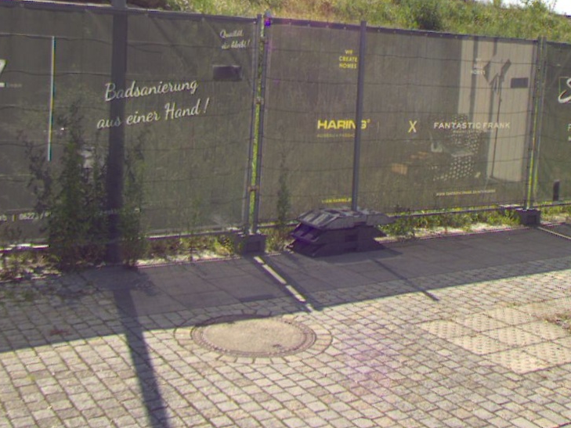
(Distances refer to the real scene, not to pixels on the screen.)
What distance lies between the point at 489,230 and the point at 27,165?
4.63m

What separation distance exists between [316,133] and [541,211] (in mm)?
3096

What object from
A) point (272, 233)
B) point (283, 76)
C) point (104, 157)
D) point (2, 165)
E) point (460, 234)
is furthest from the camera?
point (460, 234)

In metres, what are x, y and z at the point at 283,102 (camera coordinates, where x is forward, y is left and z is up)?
(6.75, 0.01, 0.95)

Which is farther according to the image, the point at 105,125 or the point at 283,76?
the point at 283,76

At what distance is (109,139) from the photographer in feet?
19.7

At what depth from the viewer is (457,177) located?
8.03 meters

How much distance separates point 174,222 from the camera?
6.49 m

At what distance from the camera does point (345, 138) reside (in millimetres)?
7174

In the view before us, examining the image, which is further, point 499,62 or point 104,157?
point 499,62

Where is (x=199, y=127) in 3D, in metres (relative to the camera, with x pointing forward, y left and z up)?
(6.32, 0.70, 0.69)

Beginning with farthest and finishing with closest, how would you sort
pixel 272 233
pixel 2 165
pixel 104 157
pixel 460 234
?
1. pixel 460 234
2. pixel 272 233
3. pixel 104 157
4. pixel 2 165

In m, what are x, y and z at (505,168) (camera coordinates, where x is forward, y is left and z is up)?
(8.37, -2.37, 0.47)

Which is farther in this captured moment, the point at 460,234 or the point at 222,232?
the point at 460,234

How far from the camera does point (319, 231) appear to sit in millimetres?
6833

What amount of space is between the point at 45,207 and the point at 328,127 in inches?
103

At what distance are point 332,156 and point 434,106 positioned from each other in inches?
49.9

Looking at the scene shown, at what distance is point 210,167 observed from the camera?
6483 millimetres

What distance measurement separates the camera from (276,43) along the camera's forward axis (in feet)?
21.6

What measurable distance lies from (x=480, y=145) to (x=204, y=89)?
3226 millimetres

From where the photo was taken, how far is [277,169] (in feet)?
22.5

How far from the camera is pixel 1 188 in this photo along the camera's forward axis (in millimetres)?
5657

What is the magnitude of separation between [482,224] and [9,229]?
489 cm
